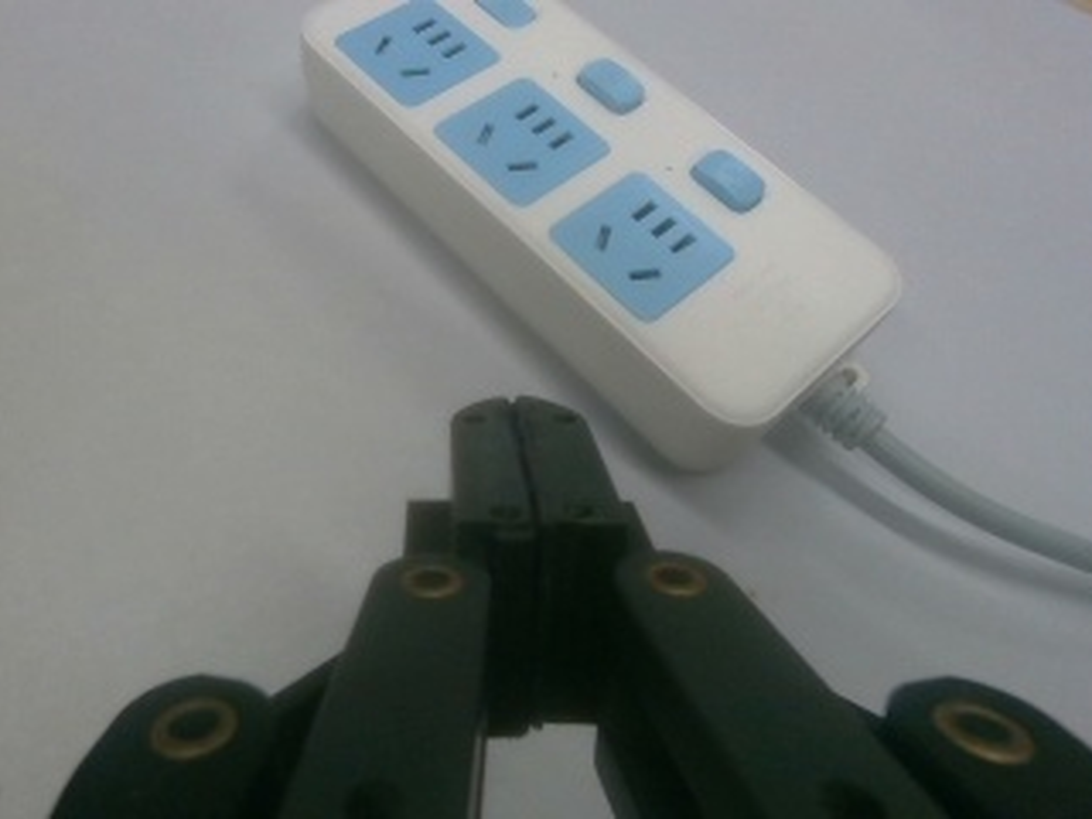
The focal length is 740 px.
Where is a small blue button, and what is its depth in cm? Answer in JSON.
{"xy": [725, 179], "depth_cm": 18.4}
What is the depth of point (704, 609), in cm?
6.8
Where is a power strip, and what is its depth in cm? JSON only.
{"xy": [701, 284], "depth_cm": 17.2}
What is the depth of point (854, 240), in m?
0.182
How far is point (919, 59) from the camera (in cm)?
26.0
